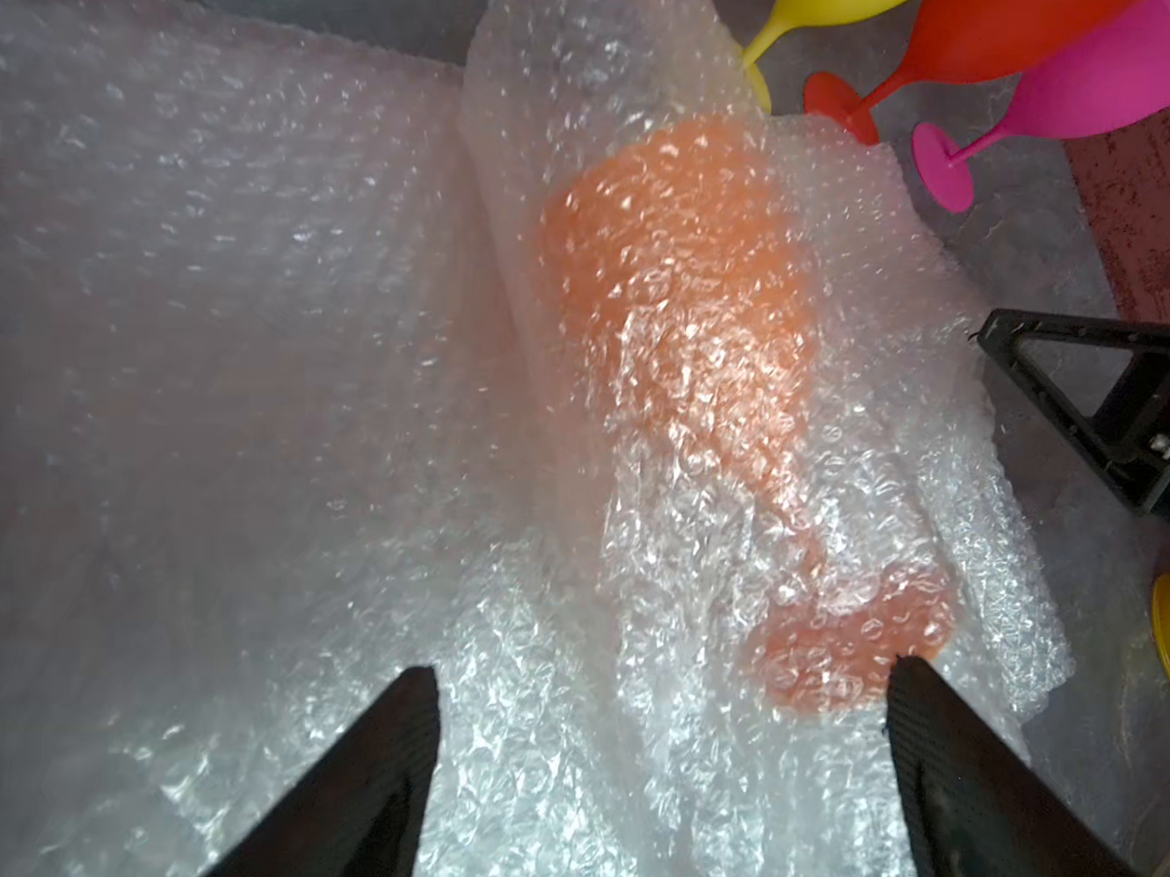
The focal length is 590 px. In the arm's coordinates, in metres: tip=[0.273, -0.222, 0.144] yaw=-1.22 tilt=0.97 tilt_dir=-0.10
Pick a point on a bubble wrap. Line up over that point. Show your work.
Bubble wrap: at (234, 481)
Where the gripper would land: (476, 649)
Offset right in the image ≈ -0.069 m
Offset up in the image ≈ 0.040 m
Image right, in the arm's axes = (cos(yaw), sin(yaw)) = (cos(-1.22), sin(-1.22)) = (0.344, -0.939)
Image up, in the arm's axes = (-sin(yaw), cos(yaw)) = (0.939, 0.344)
Move = offset right · image right + offset up · image up = -0.069 · (0.344, -0.939) + 0.040 · (0.939, 0.344) = (0.014, 0.079) m
Goal = tip + move = (0.273, -0.222) + (0.014, 0.079) = (0.287, -0.143) m
Distance to move = √(0.014² + 0.079²) = 0.080 m
Lined up before the move (within 0.02 m)? 0.080 ≥ 0.02, so no
